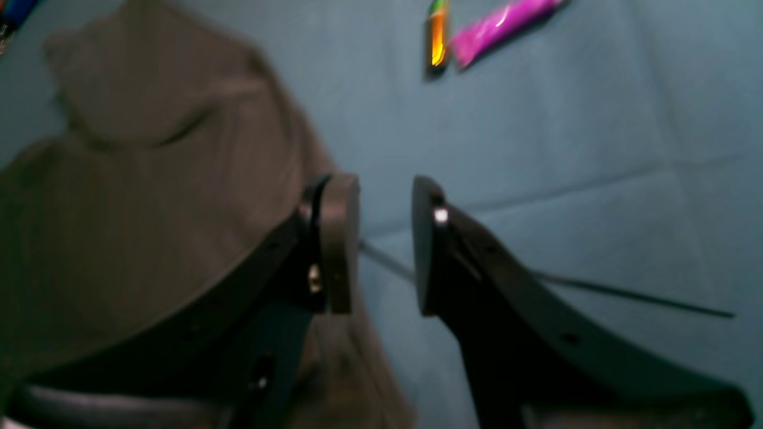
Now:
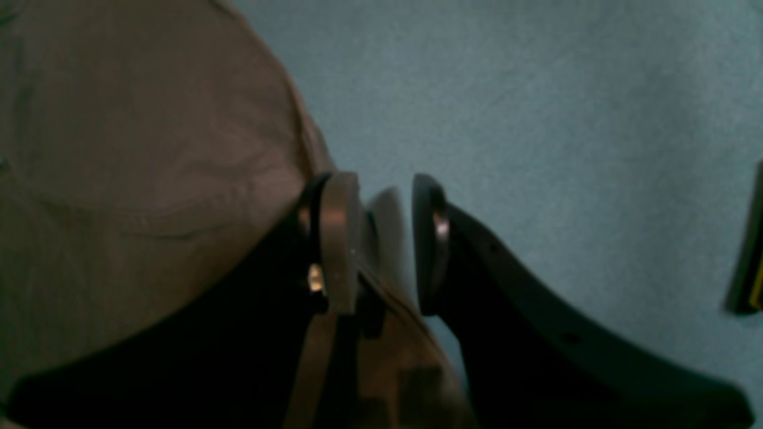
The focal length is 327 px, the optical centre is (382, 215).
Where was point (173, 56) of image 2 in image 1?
[182, 48]
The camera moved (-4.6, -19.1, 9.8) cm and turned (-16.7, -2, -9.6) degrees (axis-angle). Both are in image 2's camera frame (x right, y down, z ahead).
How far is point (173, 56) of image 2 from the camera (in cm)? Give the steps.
Match in image 1: (182, 48)
Lens distortion: small
Without the rotation = (182, 48) rotated by (16.7, 2, 9.6) degrees = (196, -133)
Shift in y = -133 - 56 = -189 px
Pixels from centre = -133 - 215 = -348 px
Depth = (focal length * move down - pixels from centre * move ahead) / shift = (327 * (-19.1) - (-348) * 9.8) / (-189) = (-6245.7 - (-3410.4)) / (-189) = -2835.3 / (-189) = 15.0 cm
